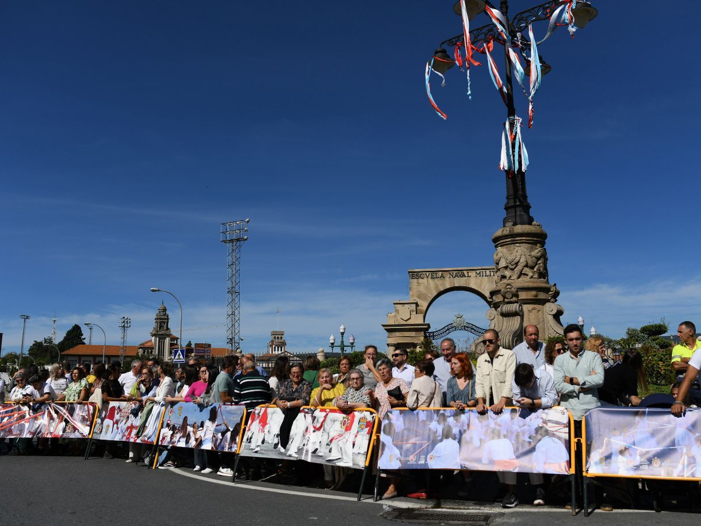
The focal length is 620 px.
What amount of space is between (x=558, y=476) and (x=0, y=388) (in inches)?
417

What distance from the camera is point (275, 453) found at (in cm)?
814

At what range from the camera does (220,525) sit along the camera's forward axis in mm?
5734

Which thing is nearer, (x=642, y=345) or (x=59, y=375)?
(x=59, y=375)

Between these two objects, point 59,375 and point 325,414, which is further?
point 59,375

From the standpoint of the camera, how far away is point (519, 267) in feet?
52.3

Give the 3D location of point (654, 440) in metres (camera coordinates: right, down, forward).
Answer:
(2.91, 1.70, 5.87)

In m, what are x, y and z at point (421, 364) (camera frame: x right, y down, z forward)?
(0.90, 1.28, 7.79)

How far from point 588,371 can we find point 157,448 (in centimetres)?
657

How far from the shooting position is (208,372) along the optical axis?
10170 mm

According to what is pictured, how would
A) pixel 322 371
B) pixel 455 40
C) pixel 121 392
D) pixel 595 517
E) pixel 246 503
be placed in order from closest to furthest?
1. pixel 595 517
2. pixel 246 503
3. pixel 322 371
4. pixel 121 392
5. pixel 455 40

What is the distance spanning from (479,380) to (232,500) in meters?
3.10

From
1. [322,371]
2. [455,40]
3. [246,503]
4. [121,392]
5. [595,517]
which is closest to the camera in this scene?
[595,517]

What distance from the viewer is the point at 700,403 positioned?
7081mm

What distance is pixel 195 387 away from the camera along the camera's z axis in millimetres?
10159

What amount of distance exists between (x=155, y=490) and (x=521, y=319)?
413 inches

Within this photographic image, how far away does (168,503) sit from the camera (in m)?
6.77

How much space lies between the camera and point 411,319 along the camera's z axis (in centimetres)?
3659

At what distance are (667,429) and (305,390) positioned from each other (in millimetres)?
4476

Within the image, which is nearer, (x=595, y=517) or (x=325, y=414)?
(x=595, y=517)

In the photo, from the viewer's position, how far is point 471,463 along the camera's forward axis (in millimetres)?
6540

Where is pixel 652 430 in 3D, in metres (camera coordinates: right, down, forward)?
(2.90, 1.61, 5.89)

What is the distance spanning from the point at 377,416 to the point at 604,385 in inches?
102
